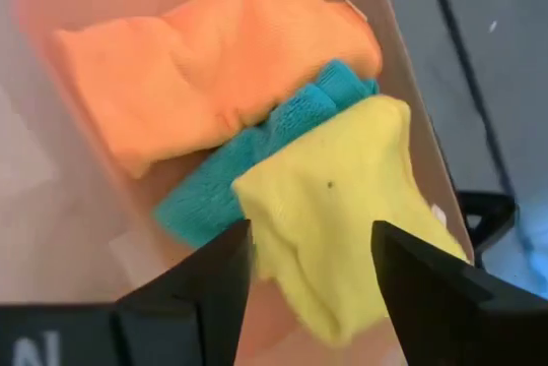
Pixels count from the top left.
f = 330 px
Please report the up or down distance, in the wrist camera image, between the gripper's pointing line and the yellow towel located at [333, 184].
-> Up 0.1 in
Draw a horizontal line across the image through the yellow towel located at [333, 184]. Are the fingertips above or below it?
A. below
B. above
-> A
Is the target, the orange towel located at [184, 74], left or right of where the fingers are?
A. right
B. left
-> B
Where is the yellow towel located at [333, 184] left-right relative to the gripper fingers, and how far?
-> Right 0.4 in
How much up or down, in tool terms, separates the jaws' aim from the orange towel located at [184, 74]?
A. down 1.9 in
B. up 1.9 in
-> B
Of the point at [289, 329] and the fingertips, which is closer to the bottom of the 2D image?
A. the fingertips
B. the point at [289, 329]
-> B
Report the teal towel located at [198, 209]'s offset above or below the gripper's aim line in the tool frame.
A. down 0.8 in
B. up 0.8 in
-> A
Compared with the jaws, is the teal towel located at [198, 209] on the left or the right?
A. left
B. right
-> A
